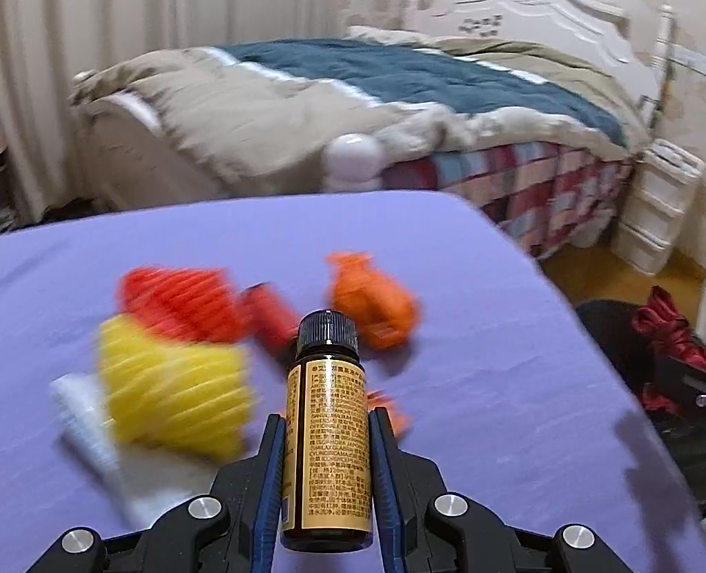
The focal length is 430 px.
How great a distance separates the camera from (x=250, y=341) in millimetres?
238

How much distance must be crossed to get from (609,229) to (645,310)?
1884 mm

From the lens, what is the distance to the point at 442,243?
0.340 m

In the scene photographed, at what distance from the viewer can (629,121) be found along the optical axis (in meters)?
1.345

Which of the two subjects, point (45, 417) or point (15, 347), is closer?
point (45, 417)

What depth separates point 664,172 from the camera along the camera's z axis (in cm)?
139.5

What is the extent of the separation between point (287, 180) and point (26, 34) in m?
1.679

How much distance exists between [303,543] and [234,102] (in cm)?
63.4

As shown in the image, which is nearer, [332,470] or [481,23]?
[332,470]

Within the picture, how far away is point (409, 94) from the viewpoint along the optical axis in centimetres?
66.7

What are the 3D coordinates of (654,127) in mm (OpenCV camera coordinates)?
(1476, -802, 1572)

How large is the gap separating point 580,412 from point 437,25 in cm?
263.3

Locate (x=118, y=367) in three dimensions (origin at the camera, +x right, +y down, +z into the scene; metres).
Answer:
(-0.088, 0.029, 0.140)

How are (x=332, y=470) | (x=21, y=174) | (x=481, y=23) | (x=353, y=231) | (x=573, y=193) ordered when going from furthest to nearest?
(x=481, y=23) → (x=21, y=174) → (x=573, y=193) → (x=353, y=231) → (x=332, y=470)

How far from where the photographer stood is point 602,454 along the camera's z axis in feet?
0.602

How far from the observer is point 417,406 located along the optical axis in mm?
209

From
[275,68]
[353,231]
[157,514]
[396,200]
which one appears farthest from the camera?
[275,68]

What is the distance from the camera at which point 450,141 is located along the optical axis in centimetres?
57.4

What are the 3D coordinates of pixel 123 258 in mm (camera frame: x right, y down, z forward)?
(-181, -25, 301)

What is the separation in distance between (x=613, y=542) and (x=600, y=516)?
1.6 centimetres

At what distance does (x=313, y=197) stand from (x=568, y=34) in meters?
2.101

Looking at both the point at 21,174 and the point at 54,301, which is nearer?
the point at 54,301

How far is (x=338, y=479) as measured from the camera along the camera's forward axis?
0.092 m
